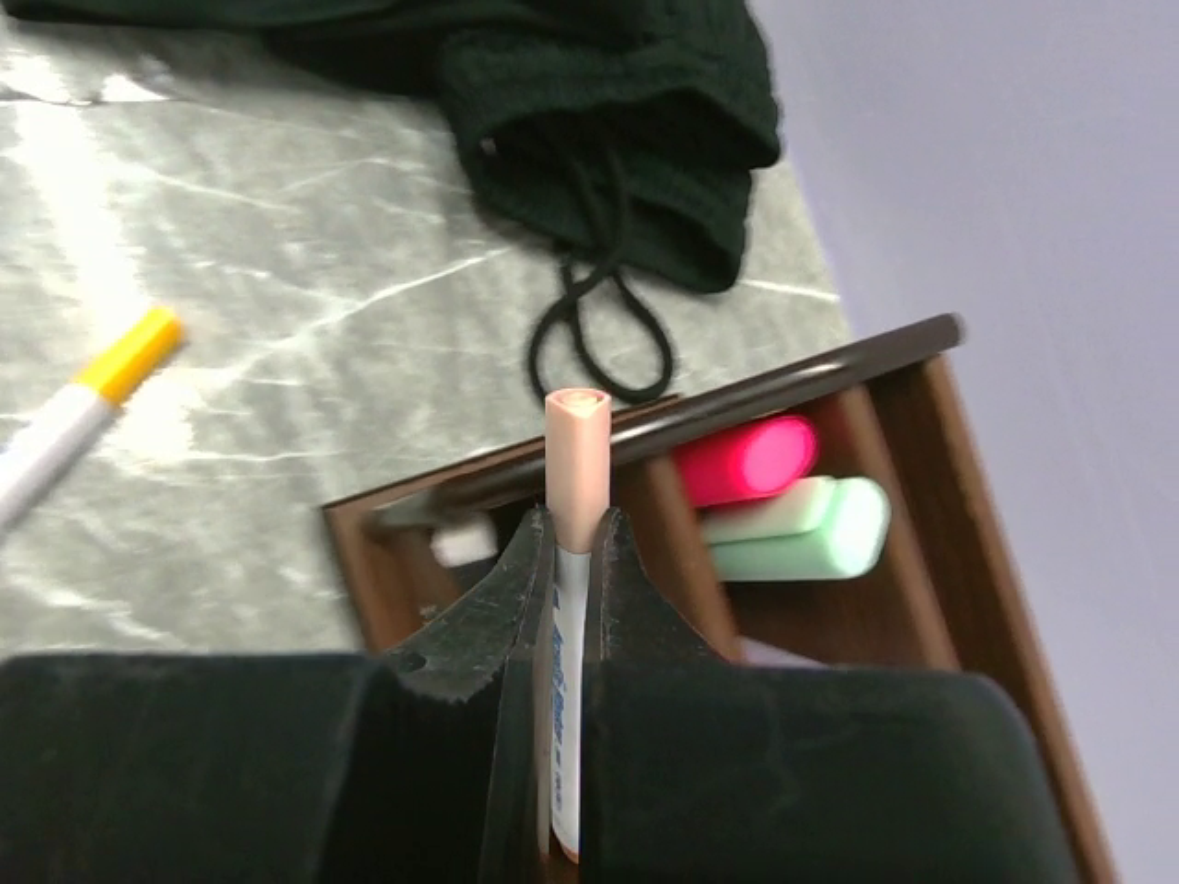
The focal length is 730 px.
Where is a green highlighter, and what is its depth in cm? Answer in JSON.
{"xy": [840, 551], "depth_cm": 15.6}
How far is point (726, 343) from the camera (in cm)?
33.2
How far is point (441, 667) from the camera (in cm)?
7.3
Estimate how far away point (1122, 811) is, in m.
0.34
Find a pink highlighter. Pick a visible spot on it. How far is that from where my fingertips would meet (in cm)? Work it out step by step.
Where the fingertips would meet: pixel (577, 528), depth ≈ 14.9 cm
Pink highlighter: pixel (750, 461), depth ≈ 16.5 cm
Ahead = object depth - fingertip depth = 16.5 - 14.9 = 1.6 cm
Right of the fingertips ≈ 3.9 cm
Down from the fingertips ≈ -1.3 cm
Straight-line distance = √(ahead² + right² + down²) = √(1.6² + 3.9² + (-1.3)²) = 4.4 cm
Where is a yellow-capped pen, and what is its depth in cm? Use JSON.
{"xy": [83, 406], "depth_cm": 19.8}
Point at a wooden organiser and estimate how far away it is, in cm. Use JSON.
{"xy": [898, 617], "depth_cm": 17.0}
